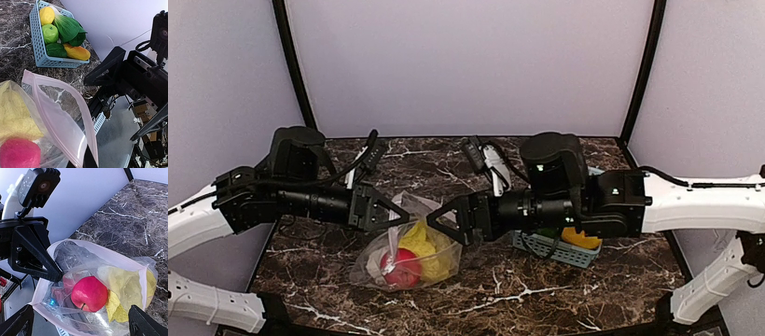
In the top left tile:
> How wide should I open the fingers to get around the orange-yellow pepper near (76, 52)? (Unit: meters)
0.046 m
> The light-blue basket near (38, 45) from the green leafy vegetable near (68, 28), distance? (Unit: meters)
0.116 m
